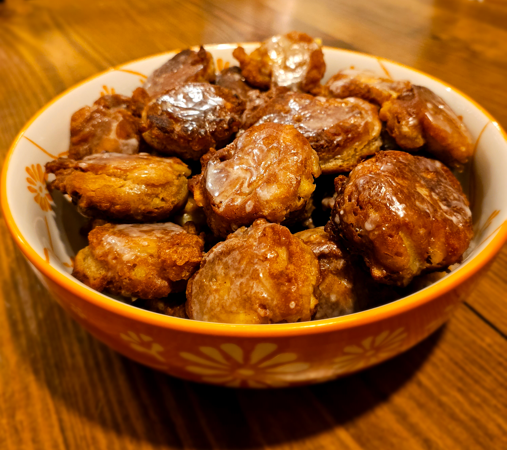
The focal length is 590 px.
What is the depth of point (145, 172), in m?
0.24
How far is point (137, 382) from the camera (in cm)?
25.7
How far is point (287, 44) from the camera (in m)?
0.30
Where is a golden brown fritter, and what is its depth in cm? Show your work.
Pixel: (402, 216)
Edges: (336, 191), (469, 241)
Size in pixels = √((469 − 336)² + (241 − 191)²) = 142 px
Real size ≈ 5.2 cm
Distance = focal length × real size ÷ size in pixels = 590 × 5.2 ÷ 142 = 21.6 cm
